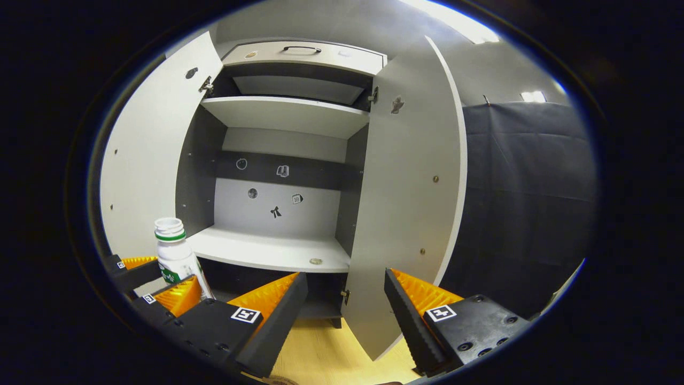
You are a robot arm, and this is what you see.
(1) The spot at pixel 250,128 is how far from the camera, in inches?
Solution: 20.5 in from the camera.
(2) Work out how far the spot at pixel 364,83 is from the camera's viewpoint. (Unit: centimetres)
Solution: 42.5 cm from the camera.
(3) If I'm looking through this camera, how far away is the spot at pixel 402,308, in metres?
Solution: The spot at pixel 402,308 sits about 0.086 m away.
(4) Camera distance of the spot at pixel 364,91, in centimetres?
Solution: That's 47.8 cm.
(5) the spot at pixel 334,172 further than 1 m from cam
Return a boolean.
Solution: False
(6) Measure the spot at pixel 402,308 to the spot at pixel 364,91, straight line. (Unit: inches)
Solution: It's about 24.8 in.
